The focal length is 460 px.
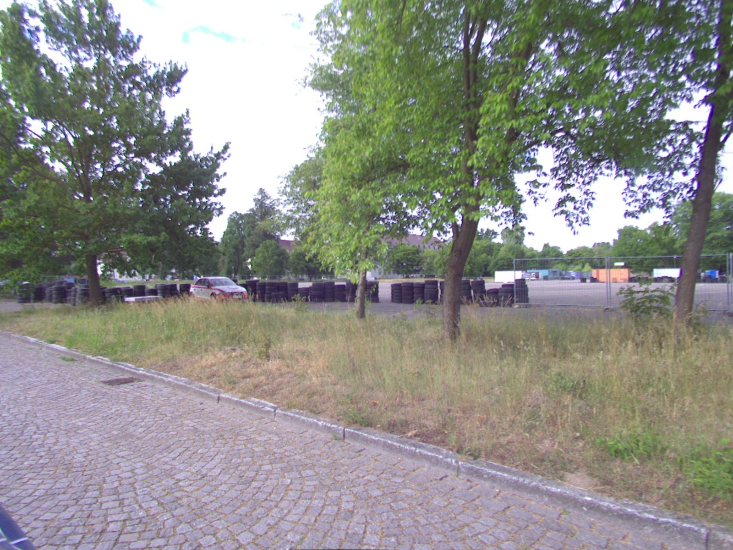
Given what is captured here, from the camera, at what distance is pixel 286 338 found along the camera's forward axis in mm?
8691

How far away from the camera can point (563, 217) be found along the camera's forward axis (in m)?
8.81

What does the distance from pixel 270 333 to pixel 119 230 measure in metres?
11.9

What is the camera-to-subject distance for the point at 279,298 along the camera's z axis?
24.5 m

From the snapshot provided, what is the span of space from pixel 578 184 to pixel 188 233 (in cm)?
1429

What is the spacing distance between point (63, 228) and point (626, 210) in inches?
670

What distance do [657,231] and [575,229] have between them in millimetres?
1363

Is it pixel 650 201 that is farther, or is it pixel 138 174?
pixel 138 174

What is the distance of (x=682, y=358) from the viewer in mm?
5819

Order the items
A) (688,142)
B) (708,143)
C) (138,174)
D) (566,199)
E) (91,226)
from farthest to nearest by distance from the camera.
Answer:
1. (91,226)
2. (138,174)
3. (566,199)
4. (688,142)
5. (708,143)

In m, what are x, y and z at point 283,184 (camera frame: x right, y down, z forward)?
(-2.29, -2.42, 12.40)

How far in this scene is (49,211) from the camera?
14.4 metres

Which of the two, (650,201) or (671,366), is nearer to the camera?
(671,366)

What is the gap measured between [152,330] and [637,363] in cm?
874

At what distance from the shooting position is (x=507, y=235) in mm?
9802

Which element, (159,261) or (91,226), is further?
(159,261)

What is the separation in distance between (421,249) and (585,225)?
466 cm

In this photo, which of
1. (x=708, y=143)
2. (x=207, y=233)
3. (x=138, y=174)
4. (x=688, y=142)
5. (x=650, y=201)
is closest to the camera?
(x=708, y=143)

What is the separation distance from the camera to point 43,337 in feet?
35.0

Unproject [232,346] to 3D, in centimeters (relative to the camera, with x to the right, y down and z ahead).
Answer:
(-251, 129, 843)

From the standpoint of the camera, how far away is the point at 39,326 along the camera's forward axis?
1273cm

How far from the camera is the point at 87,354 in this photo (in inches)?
345

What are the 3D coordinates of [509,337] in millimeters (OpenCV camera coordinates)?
(2371, 1014, 7768)
